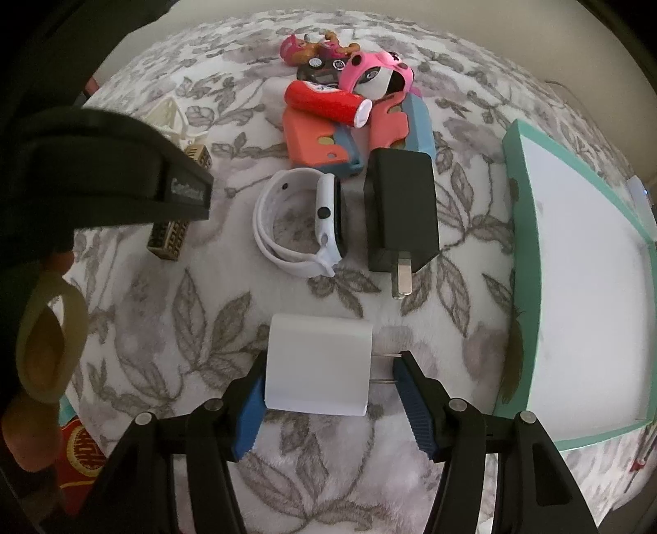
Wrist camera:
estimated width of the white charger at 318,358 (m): 0.042
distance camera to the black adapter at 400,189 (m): 0.098
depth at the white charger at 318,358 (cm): 9.7
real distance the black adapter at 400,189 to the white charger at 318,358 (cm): 7.7
